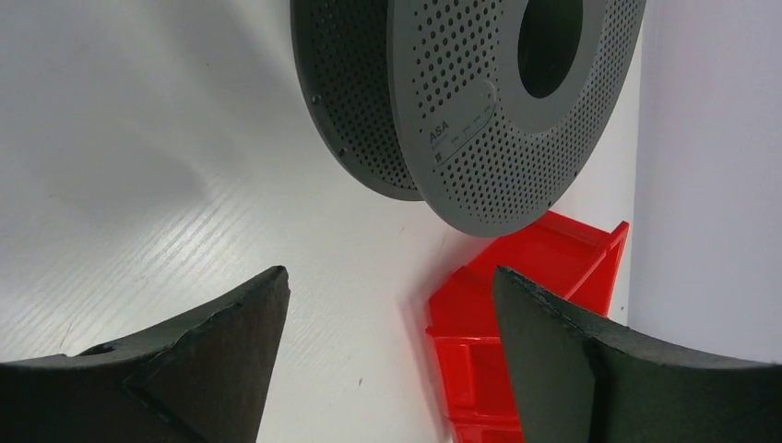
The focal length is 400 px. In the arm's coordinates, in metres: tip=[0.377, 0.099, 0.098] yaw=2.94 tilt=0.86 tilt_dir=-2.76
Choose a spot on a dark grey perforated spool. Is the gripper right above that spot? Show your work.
Dark grey perforated spool: at (340, 41)
Going straight down, the gripper lands at: (271, 210)
Error right in the picture ≈ 0.034 m
Error up in the picture ≈ 0.080 m
Picture right, in the arm's axes = (cos(yaw), sin(yaw)) = (cos(2.94), sin(2.94)) = (-0.980, 0.200)
Picture up, in the arm's axes = (-sin(yaw), cos(yaw)) = (-0.200, -0.980)
Move = error right × picture right + error up × picture up = 0.034 × (-0.980, 0.200) + 0.080 × (-0.200, -0.980) = (-0.049, -0.072) m
New position = tip + move = (0.377, 0.099) + (-0.049, -0.072) = (0.328, 0.027) m
Length of the move = √((-0.049)² + (-0.072)²) = 0.087 m
Lined up (within 0.02 m)? 0.087 ≥ 0.02, so no
